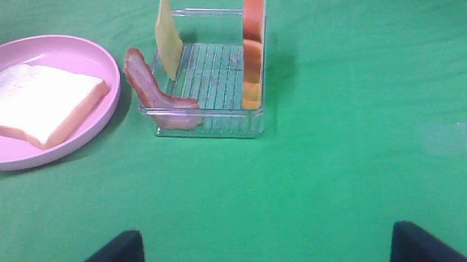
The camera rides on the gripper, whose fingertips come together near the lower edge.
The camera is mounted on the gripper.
the slice at (46,101) horizontal offset from tool tip	Left 0.238 meters.
the bacon strip at (141,79) horizontal offset from tool tip	Left 0.121 meters.
fingertip plane to the slice at (46,101)	0.362 meters.
